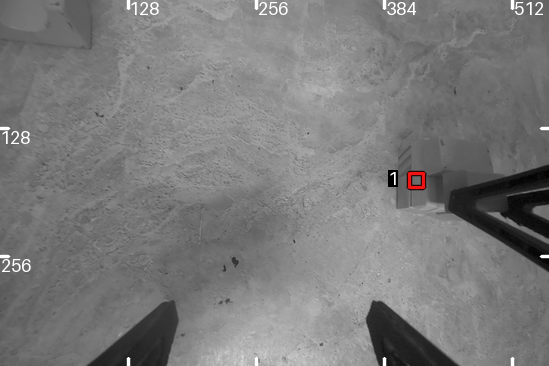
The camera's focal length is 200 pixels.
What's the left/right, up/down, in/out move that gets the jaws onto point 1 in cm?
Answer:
Right by 13.4 centimetres, up by 1.5 centimetres, forward by 11.0 centimetres
